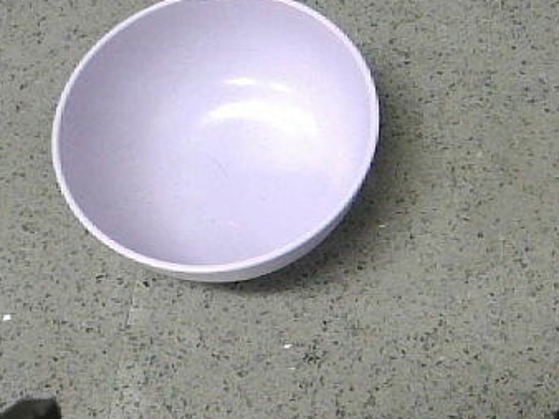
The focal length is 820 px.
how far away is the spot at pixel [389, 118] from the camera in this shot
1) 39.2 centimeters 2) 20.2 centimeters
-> 1)
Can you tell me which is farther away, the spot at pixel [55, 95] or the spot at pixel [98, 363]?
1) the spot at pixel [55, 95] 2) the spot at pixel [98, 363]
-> 1)
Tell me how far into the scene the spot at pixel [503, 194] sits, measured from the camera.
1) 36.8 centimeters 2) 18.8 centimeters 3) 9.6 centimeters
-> 1)
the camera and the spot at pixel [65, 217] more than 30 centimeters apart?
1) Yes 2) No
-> 1)
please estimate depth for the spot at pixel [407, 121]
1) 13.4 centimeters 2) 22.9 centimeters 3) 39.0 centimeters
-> 3)
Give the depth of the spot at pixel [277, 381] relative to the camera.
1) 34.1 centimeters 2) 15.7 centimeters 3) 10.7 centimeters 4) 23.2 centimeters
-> 1)
